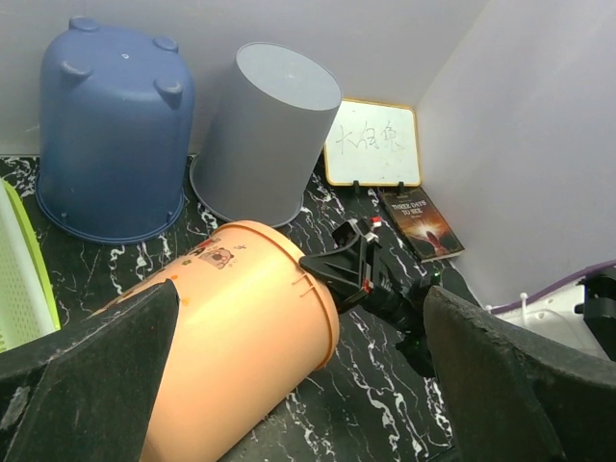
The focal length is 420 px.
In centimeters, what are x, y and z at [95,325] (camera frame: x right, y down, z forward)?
(-5.1, 2.3, 9.8)

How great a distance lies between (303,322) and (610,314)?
12.17 inches

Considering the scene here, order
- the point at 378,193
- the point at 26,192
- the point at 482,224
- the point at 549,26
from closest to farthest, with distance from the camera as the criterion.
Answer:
1. the point at 26,192
2. the point at 549,26
3. the point at 482,224
4. the point at 378,193

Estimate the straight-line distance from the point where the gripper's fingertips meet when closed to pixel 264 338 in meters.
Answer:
0.314

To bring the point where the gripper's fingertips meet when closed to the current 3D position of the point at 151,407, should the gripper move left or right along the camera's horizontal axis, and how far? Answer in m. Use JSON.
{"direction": "left", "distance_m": 0.044}

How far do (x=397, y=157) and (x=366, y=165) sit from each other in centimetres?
11.0

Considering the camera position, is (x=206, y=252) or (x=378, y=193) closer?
(x=206, y=252)

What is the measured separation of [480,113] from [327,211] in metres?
0.416

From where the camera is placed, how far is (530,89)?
850 millimetres

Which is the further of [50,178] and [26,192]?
[26,192]

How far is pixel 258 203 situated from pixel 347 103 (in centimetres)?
39.0

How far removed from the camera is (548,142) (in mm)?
829

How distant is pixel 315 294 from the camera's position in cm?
49.5

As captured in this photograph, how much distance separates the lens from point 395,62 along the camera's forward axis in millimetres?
971

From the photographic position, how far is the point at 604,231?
2.474 ft

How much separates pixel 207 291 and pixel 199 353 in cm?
6.6

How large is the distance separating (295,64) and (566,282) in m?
0.545

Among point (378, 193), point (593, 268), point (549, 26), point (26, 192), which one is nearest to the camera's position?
point (593, 268)

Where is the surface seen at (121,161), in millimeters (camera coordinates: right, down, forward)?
(-258, -97, 574)

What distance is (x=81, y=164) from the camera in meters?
0.572

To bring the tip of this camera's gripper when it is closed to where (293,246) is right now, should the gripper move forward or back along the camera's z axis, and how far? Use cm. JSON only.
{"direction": "forward", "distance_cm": 35.8}

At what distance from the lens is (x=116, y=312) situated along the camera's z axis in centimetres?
10.8

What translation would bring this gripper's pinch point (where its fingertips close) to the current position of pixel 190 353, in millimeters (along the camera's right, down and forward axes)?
(-110, 97, 246)

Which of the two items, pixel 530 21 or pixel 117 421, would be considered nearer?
pixel 117 421

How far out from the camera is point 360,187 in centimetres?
104.4

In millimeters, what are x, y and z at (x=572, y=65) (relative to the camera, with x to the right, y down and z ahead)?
(497, -310, 781)

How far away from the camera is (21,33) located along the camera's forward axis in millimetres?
604
